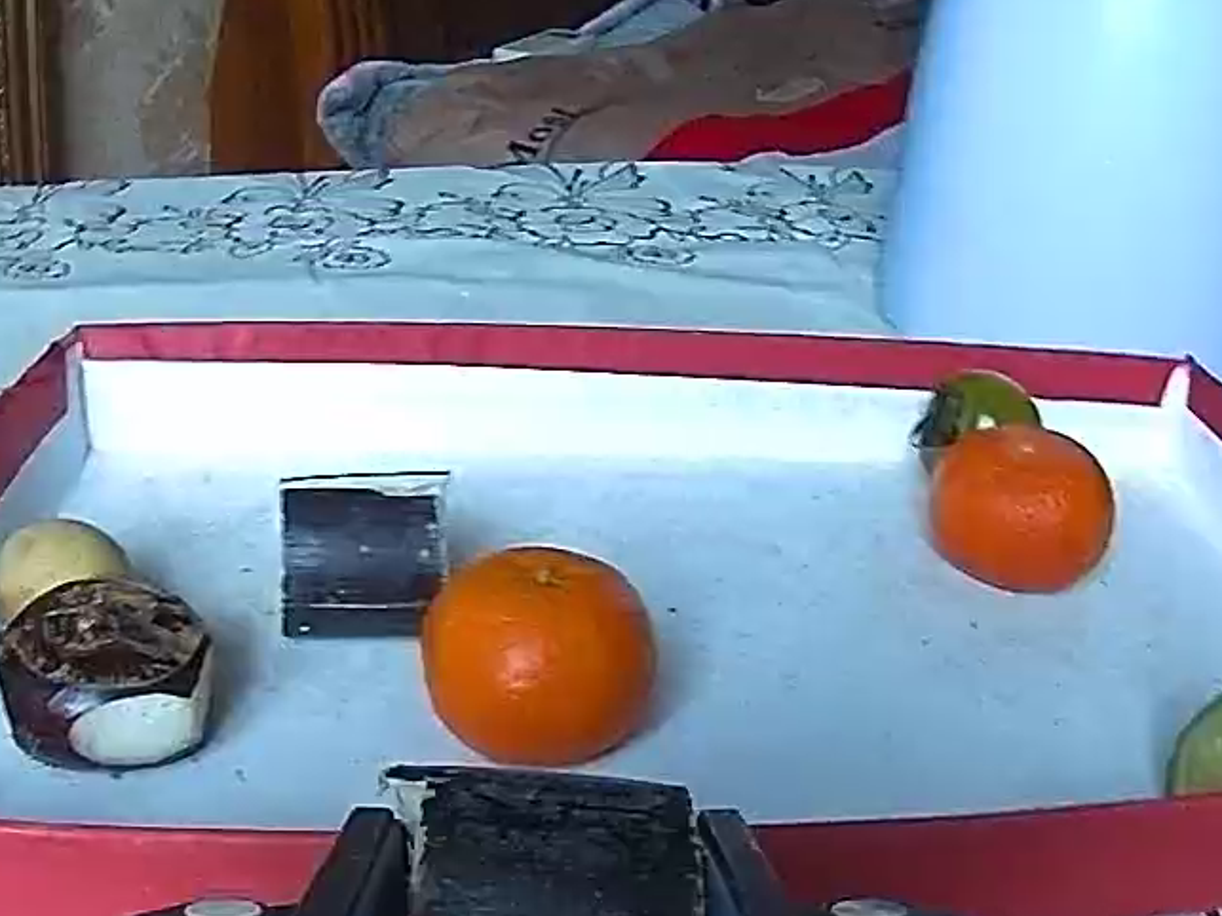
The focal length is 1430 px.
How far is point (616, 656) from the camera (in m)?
0.250
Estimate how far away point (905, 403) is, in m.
0.376
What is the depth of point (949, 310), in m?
0.471
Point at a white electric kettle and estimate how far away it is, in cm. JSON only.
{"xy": [1110, 143], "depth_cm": 42.4}
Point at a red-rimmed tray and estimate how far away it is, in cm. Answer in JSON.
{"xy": [920, 734], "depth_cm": 27.2}
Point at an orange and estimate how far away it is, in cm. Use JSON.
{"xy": [531, 641], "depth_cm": 24.5}
